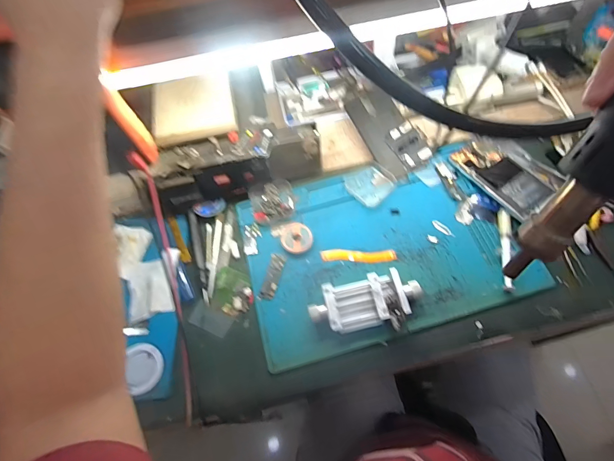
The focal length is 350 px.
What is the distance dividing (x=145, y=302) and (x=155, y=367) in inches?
3.36

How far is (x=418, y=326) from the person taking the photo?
433 mm

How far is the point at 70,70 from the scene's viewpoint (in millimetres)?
225

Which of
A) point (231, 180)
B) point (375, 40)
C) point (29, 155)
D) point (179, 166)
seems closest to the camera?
point (29, 155)

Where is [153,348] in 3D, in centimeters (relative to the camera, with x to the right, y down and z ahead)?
(-19.0, 14.7, 45.3)

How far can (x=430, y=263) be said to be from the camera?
1.533 ft

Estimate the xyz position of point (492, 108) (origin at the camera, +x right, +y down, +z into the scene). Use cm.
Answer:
(31.2, -20.4, 57.3)

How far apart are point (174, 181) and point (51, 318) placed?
280mm

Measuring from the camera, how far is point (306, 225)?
506mm

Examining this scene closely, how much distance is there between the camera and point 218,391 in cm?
43.2

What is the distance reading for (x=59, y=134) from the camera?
22.3cm

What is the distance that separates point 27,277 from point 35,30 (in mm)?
145

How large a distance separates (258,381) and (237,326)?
0.236 ft

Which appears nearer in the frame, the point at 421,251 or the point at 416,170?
the point at 421,251

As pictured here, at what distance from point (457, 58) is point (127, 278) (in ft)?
2.058

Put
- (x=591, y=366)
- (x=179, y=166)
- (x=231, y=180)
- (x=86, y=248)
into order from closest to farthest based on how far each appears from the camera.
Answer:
(x=86, y=248)
(x=179, y=166)
(x=231, y=180)
(x=591, y=366)

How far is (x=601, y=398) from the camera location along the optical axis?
95.4 cm

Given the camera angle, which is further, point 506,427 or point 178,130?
point 506,427

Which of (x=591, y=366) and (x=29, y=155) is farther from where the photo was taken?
(x=591, y=366)

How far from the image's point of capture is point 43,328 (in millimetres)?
233

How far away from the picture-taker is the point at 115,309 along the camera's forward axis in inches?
10.58

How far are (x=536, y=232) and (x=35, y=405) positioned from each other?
323mm

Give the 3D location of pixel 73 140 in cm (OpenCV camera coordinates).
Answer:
(-14.5, -5.6, 23.0)
